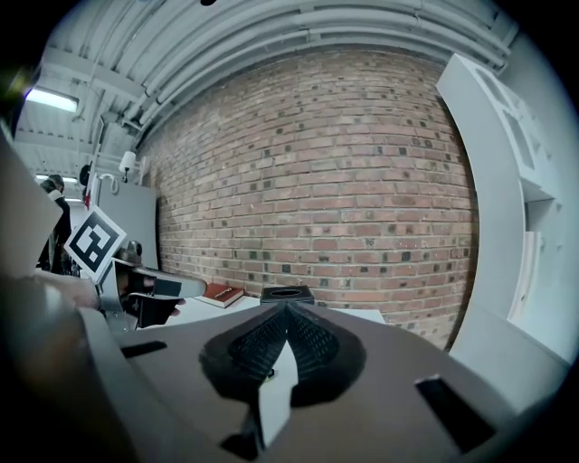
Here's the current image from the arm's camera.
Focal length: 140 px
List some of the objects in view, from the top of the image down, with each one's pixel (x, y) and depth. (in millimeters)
1. black tissue box: [298, 293]; 510 mm
2. red book: [221, 296]; 589 mm

